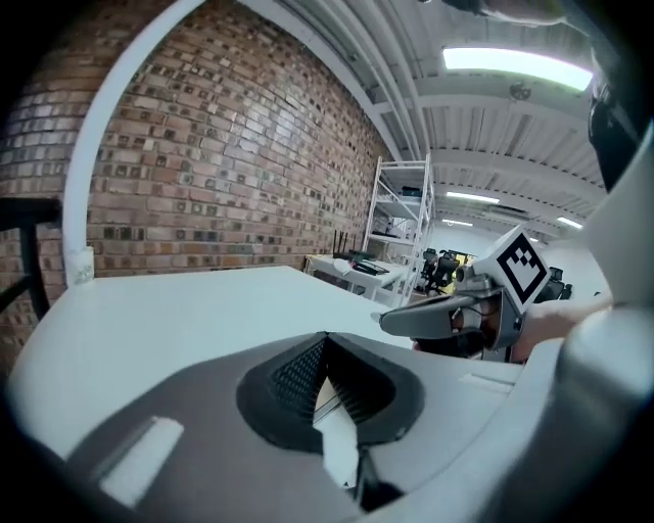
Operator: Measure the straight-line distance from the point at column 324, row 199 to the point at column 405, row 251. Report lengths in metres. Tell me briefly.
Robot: My estimate is 2.2 metres.
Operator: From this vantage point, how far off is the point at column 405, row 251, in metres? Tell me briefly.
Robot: It's 2.8 metres away.
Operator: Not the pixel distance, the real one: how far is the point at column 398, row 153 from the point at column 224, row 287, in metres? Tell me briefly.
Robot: Roughly 3.2 metres in a straight line.
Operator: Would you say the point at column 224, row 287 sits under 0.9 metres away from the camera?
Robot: yes
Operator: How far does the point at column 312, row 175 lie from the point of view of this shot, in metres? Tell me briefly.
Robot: Close to 1.0 metres.
